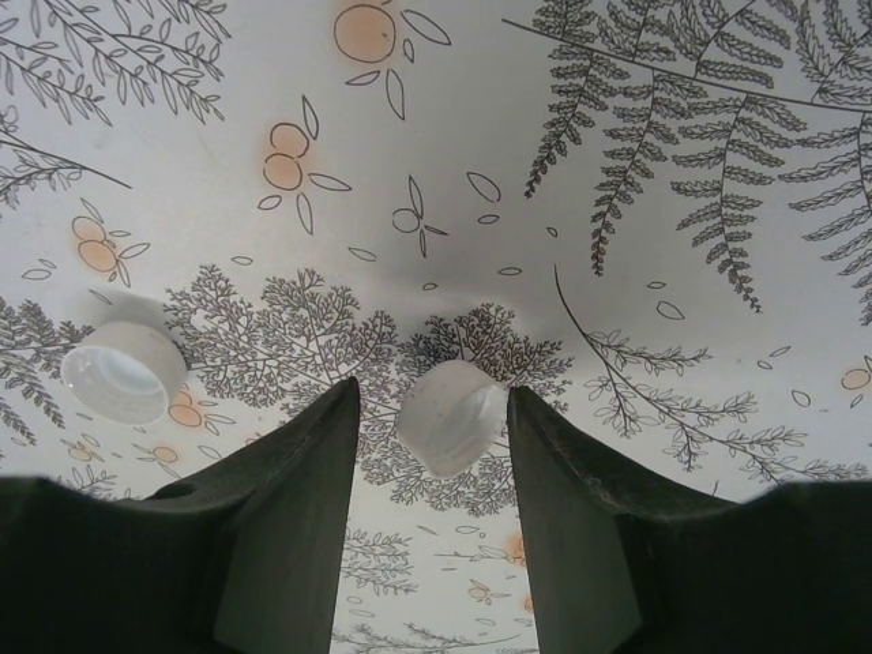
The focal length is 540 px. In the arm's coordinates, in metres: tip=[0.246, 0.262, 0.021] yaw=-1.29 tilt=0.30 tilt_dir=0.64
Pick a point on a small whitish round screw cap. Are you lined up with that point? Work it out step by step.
Small whitish round screw cap: pixel (451, 420)
Where the gripper would land: (432, 393)
Error right in the picture ≈ 0.006 m
Error up in the picture ≈ 0.000 m
Picture right, in the arm's axes = (cos(yaw), sin(yaw)) = (cos(-1.29), sin(-1.29)) = (0.277, -0.961)
Picture up, in the arm's axes = (-sin(yaw), cos(yaw)) = (0.961, 0.277)
Move = error right * picture right + error up * picture up = 0.006 * (0.277, -0.961) + 0.000 * (0.961, 0.277) = (0.002, -0.006) m
Goal = tip + move = (0.246, 0.262) + (0.002, -0.006) = (0.248, 0.256) m
Length of the move = sqrt(0.002^2 + (-0.006)^2) = 0.006 m
Lined up (within 0.02 m)? 0.006 < 0.02, so yes
